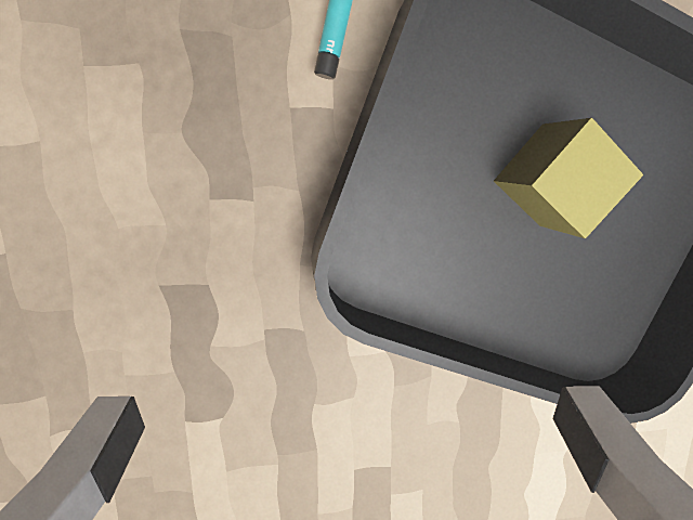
In terms of distance from the camera, does the tray at (474, 246) exceed the cube at (569, 177)? Return a boolean.
true

Between the cube at (569, 177) and the tray at (474, 246), how far is it? (Unit: cm) Digits only.
7.1

Length of the straight line joining the surface at (646, 380) and the surface at (549, 361)? (Unit: cm) Digits only.
6.3

Which has the lower depth value, the surface at (682, 230) or the surface at (8, 202)?
surface at (8, 202)

Quick one: depth of the surface at (549, 361)? (Unit: cm) Digits only.
30.7

The surface at (646, 380) or the surface at (116, 36): which one is farther away from the camera?
surface at (646, 380)

What's the distance from my viewpoint to the surface at (123, 103)? (Unit: cm) Digits only.
23.8

